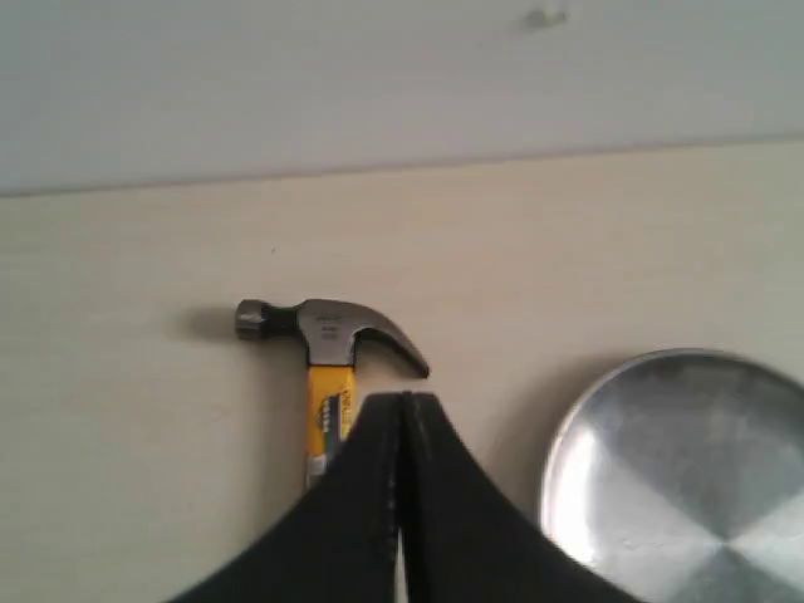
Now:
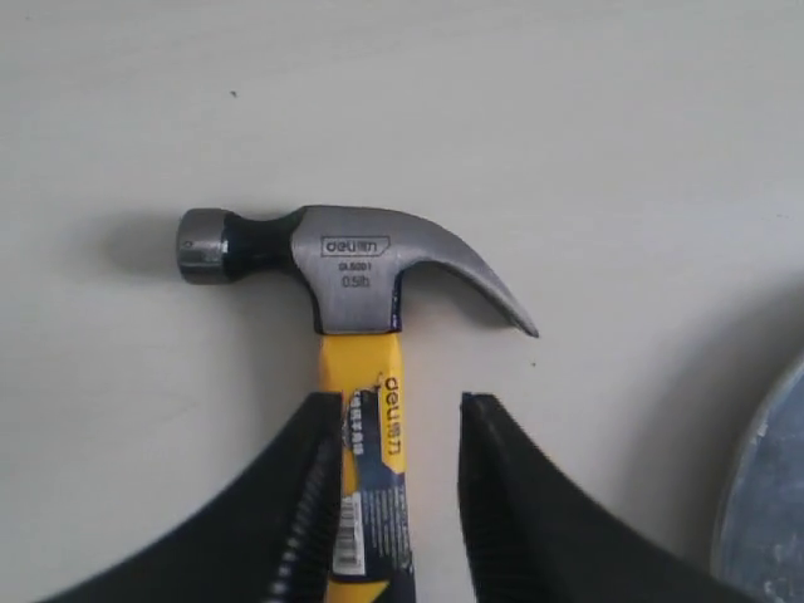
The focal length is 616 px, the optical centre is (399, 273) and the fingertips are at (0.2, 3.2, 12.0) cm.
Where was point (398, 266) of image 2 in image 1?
[354, 329]
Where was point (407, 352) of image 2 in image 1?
[356, 380]
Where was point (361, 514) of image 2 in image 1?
[324, 467]
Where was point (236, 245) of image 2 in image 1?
[267, 318]
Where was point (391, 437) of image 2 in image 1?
[345, 424]
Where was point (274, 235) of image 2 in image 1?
[288, 313]
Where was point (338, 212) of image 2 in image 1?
[324, 302]
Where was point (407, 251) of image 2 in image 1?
[359, 322]
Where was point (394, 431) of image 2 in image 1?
[347, 420]
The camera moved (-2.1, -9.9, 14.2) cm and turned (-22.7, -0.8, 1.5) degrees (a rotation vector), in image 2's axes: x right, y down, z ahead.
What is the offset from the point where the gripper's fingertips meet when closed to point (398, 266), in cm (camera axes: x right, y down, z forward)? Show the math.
In image 1: (354, 329)
Lens distortion: small
With the camera's turn undone = (354, 329) rotated by (22.7, 0.8, -1.5) degrees = (359, 80)
Parallax in y = 80 - 266 = -186 px
Pixels from centre = 80 - 273 = -193 px
Depth = (focal length * move down - pixels from centre * move ahead) / parallax = (616 * (-9.9) - (-193) * 14.2) / (-186) = (-6098.4 - (-2740.6)) / (-186) = -3357.8 / (-186) = 18.1 cm
Right of the camera = (x - centre x) * depth / focal length = (398 - 399) * 18.1 / 616 = 0.0 cm
Down from the camera = (y - centre y) * depth / focal length = (266 - 273) * 18.1 / 616 = -0.2 cm
From the fingertips = (right, down, depth) - fingertips = (0.0, -0.2, 18.1) - (0.2, 3.2, 12.0) = (-0.2, -3.4, 6.1) cm
Would closing now pinch that exact spot? no
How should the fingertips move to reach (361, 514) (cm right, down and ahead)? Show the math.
In image 1: (324, 467)
Lens distortion: small
With the camera's turn undone = (324, 467) rotated by (22.7, 0.8, -1.5) degrees = (338, 218)
Parallax in y = 218 - 514 = -296 px
Pixels from centre = 218 - 273 = -55 px
Depth = (focal length * move down - pixels from centre * move ahead) / parallax = (616 * (-9.9) - (-55) * 14.2) / (-296) = (-6098.4 - (-781)) / (-296) = -5317.4 / (-296) = 18.0 cm
Right of the camera = (x - centre x) * depth / focal length = (361 - 399) * 18.0 / 616 = -1.1 cm
Down from the camera = (y - centre y) * depth / focal length = (514 - 273) * 18.0 / 616 = 7.0 cm
From the fingertips = (right, down, depth) - fingertips = (-1.1, 7.0, 18.0) - (0.2, 3.2, 12.0) = (-1.3, 3.8, 6.0) cm
Would closing now pinch that exact spot? no
